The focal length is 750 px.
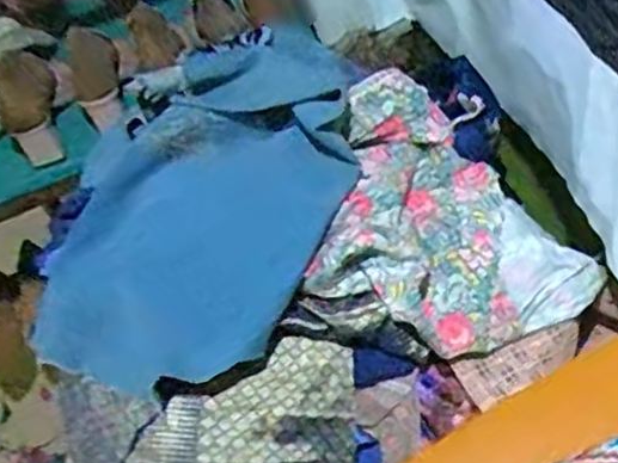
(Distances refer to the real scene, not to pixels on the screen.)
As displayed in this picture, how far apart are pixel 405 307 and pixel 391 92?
29.1 cm

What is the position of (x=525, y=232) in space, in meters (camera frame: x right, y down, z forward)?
(0.262, 0.000, 0.882)

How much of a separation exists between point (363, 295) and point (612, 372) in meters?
0.300

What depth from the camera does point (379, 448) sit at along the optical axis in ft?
2.892

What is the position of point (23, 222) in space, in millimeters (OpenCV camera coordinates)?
(-408, -7, 1245)

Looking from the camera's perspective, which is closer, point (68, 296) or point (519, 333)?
point (519, 333)

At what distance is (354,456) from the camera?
0.872 metres

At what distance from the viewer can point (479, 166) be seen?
92.4cm

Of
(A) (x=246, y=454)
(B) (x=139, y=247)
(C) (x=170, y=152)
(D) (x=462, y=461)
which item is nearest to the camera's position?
(D) (x=462, y=461)

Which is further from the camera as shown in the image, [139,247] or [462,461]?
[139,247]

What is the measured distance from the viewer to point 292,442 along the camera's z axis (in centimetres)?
85.2

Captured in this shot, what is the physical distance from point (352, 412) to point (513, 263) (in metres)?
0.260

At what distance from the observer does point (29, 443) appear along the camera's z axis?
1.741 m

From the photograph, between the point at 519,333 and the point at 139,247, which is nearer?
the point at 519,333

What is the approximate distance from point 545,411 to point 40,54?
0.987m

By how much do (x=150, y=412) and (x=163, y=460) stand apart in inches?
2.25

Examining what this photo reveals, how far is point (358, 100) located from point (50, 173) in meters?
0.527

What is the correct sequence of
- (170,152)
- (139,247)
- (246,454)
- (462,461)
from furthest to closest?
(139,247) → (170,152) → (246,454) → (462,461)

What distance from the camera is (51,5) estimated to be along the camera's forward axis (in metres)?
1.297

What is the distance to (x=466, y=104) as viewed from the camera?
3.112 feet

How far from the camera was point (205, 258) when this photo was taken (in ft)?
3.807

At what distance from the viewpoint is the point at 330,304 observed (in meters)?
0.859

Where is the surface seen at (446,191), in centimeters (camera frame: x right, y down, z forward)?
(17.2, -5.0, 92.5)
